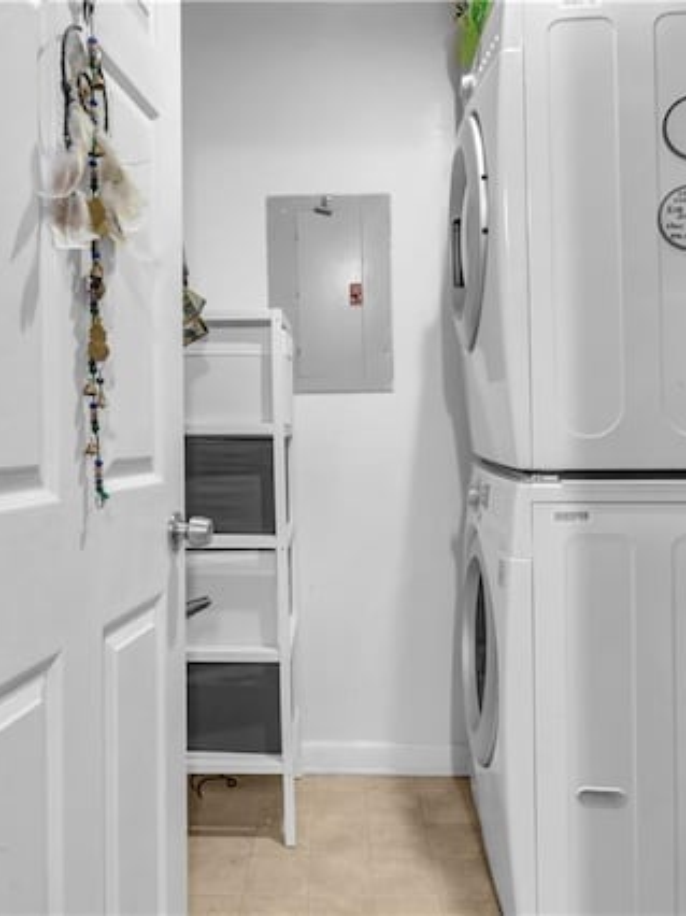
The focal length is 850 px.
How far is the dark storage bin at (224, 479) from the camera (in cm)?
223.6
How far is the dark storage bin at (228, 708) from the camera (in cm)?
226.8
